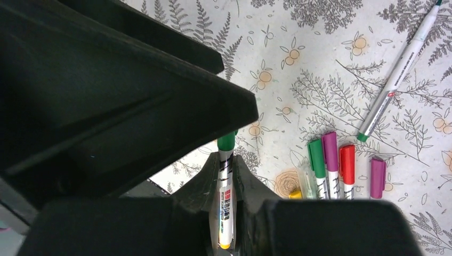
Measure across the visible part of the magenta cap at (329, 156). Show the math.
True size ≈ 4.1 cm
Opposite edges: (328, 133), (331, 171)
Apparent size = √((331 − 328)² + (171 − 133)²) = 38 px
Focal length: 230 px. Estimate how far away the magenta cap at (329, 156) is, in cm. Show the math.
Distance = focal length × true size / apparent size = 230 × 4.1 / 38 = 24.8 cm
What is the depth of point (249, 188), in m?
0.09
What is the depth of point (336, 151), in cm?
23.6
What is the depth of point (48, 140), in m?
0.07
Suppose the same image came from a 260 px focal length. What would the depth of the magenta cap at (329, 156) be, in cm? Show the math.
Distance = focal length × true size / apparent size = 260 × 4.1 / 38 = 28.1 cm
